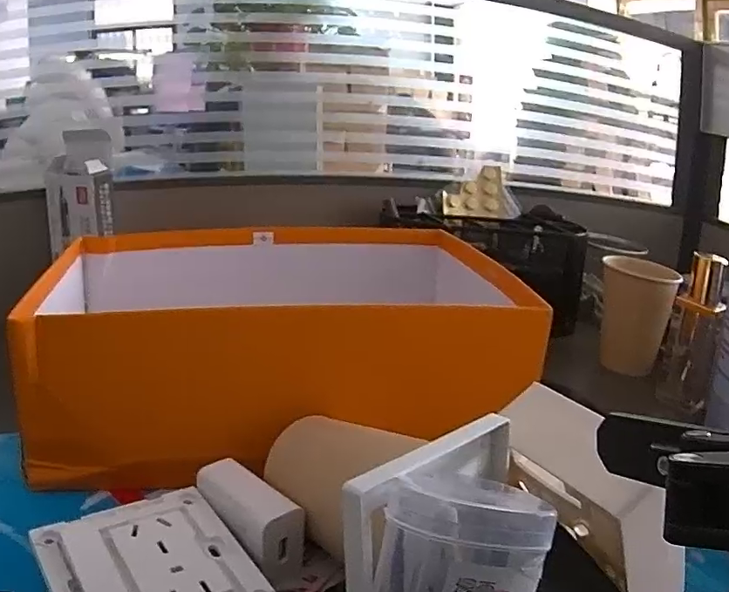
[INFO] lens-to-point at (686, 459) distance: 4.9 inches.
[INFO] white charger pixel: (252, 527)
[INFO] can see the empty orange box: Yes.
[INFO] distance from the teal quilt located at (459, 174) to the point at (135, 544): No teal quilt visible.
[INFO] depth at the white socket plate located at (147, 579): 8.7 inches.
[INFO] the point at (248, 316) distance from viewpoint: 12.0 inches.
